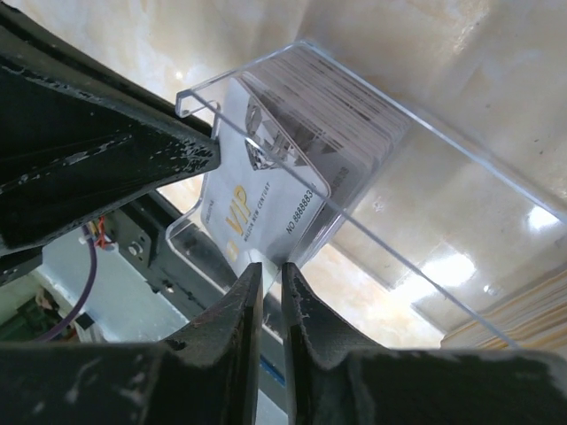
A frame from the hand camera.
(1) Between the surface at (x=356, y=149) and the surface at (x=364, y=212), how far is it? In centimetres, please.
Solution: 6.5cm
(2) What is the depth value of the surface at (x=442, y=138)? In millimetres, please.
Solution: 141mm
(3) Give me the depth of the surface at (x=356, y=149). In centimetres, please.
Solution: 12.3cm
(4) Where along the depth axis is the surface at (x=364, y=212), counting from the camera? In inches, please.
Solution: 7.2in
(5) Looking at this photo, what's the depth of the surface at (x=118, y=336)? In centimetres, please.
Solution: 67.5cm
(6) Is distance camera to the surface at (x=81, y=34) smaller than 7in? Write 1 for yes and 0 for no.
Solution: 0
